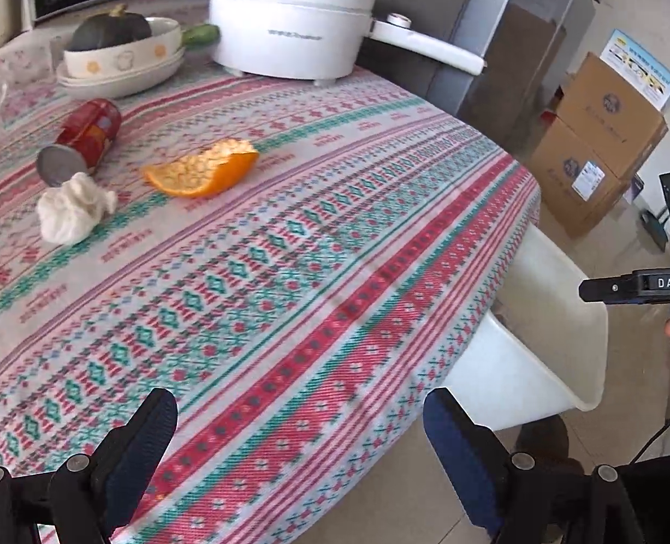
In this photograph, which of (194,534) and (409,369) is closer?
(194,534)

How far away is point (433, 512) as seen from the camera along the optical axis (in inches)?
15.66

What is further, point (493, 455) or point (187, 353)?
point (187, 353)

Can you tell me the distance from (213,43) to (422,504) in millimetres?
707

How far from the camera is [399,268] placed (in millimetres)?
234

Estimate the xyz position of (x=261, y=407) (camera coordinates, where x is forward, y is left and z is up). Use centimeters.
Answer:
(15.7, 3.6, -6.8)

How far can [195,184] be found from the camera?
0.215m

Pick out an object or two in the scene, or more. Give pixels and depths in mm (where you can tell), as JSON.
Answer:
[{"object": "dark squash", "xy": [110, 30]}, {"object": "crumpled white tissue", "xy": [75, 207], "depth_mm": 166}, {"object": "patterned tablecloth", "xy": [313, 259], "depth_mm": 221}, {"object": "orange peel", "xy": [203, 169], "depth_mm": 230}, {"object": "white bin", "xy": [547, 314], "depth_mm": 460}, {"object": "white electric pot", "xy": [296, 24], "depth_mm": 312}]

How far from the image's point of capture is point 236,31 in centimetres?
31.9

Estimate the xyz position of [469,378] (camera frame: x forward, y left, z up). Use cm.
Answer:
(36.6, -16.4, -12.4)

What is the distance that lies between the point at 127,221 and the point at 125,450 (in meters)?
0.186

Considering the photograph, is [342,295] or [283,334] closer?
[283,334]

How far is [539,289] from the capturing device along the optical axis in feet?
1.503

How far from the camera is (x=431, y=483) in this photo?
424 mm

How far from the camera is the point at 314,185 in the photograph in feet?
0.872

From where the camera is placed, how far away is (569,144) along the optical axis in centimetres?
89.2

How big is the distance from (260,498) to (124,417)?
3.14 inches

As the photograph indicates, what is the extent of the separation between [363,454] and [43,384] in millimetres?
183
